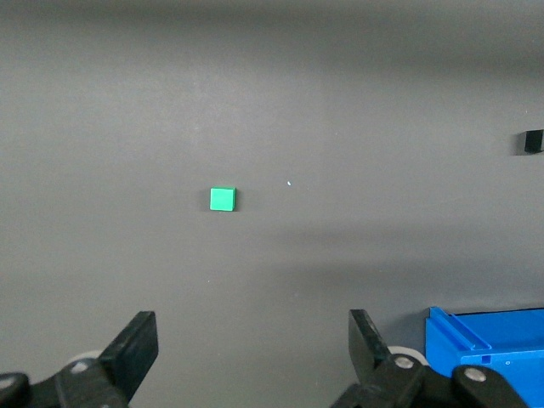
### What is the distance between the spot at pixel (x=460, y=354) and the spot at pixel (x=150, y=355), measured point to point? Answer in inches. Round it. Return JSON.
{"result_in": 19}

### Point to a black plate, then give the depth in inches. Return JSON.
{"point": null, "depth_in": null}

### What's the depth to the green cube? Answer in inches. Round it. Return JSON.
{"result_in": 22}

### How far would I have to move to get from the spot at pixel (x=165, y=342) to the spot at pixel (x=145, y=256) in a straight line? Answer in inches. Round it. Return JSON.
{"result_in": 6}

